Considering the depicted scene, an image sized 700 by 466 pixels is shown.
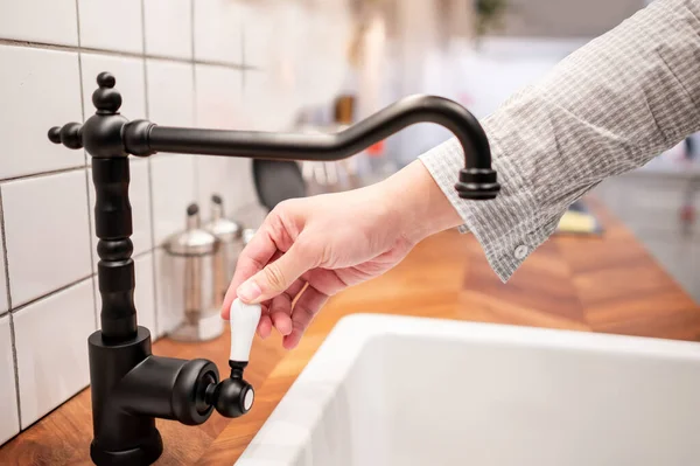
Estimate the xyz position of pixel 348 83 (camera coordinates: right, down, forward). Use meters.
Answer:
(-0.01, -0.48, 2.01)

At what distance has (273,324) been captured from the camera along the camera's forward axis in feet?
2.09

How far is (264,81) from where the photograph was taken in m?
1.19

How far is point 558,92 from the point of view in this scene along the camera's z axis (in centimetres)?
62

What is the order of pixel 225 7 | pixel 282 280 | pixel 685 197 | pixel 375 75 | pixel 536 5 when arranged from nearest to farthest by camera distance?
pixel 282 280
pixel 225 7
pixel 375 75
pixel 536 5
pixel 685 197

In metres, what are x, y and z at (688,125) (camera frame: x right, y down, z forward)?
(0.33, -0.11, 0.62)

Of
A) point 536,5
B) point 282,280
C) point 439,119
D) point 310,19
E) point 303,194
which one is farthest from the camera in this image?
point 536,5

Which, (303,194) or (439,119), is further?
(303,194)

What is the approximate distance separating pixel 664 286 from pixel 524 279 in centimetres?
25

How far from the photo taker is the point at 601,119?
613mm

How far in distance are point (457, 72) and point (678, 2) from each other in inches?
66.3

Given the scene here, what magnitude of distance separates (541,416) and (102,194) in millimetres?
558

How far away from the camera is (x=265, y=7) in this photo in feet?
3.86

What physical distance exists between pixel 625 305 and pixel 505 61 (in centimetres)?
225

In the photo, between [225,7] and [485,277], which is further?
[485,277]

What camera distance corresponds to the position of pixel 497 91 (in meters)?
3.09

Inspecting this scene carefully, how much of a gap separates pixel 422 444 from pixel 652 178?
9.35 feet

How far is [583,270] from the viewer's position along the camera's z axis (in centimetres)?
125

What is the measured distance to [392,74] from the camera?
2016 mm

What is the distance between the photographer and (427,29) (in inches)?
76.5

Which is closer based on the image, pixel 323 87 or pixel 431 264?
pixel 431 264

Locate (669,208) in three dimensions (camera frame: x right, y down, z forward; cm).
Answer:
(164, -13, 322)

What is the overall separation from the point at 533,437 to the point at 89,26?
69 cm
